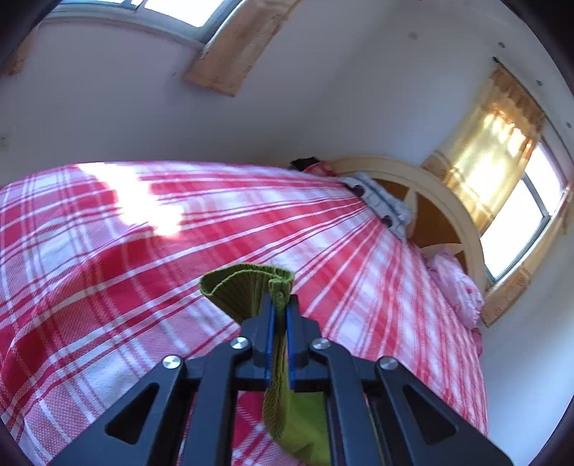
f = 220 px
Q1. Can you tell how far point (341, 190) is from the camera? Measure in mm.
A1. About 1128 millimeters from the camera.

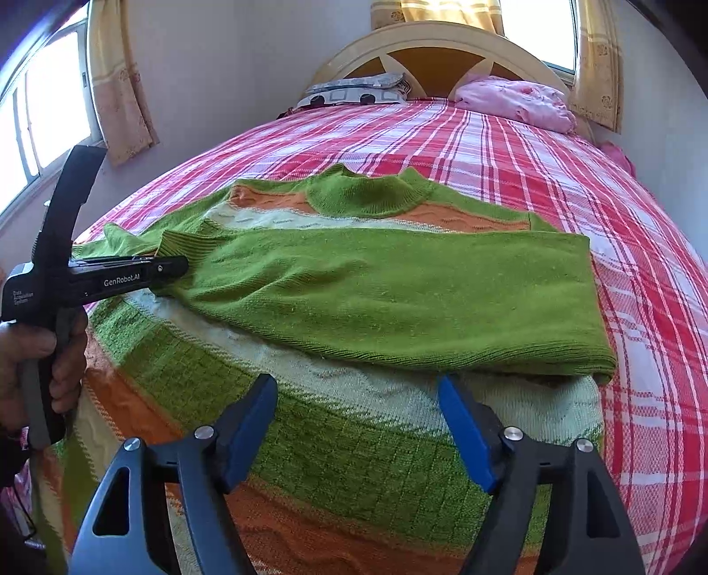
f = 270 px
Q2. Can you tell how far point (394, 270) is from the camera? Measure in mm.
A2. About 162 millimeters from the camera.

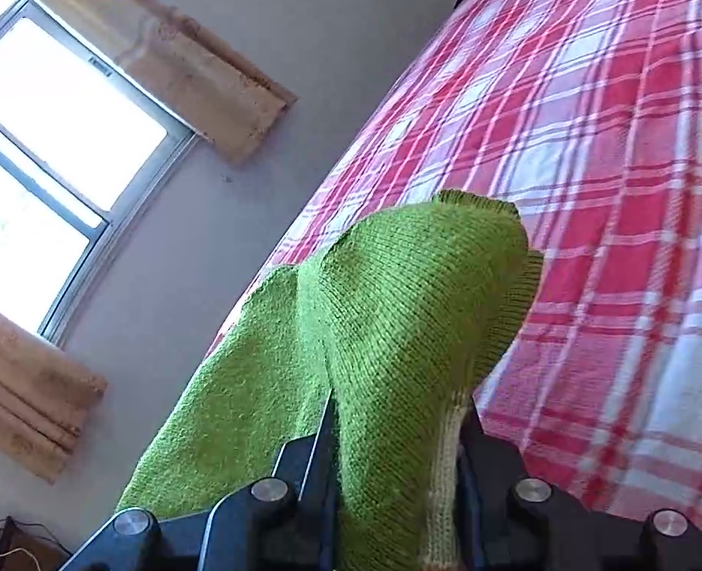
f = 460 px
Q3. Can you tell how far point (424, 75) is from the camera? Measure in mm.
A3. About 766 millimeters from the camera.

